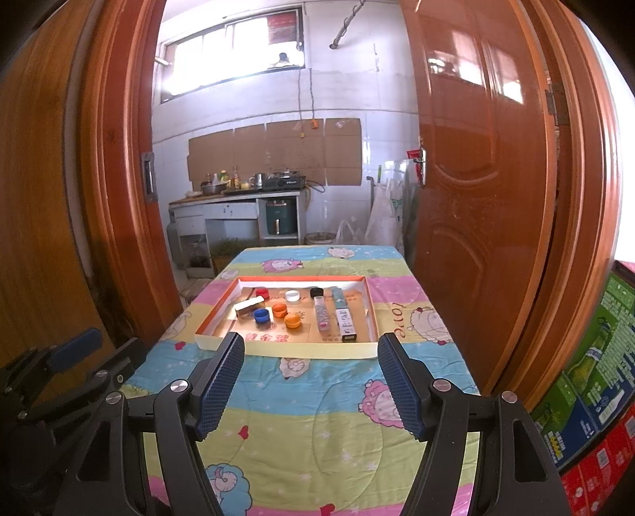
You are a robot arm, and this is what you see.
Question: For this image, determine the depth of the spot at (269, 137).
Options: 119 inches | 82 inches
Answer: 82 inches

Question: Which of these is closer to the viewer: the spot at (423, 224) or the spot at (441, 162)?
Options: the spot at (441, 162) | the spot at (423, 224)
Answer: the spot at (441, 162)

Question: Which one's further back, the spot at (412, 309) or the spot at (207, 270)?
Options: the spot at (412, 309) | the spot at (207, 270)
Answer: the spot at (207, 270)

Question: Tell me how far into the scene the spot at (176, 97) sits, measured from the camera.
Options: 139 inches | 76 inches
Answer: 76 inches

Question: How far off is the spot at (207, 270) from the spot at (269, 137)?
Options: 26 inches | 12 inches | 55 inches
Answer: 55 inches

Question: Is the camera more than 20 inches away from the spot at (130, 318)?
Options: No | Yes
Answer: No

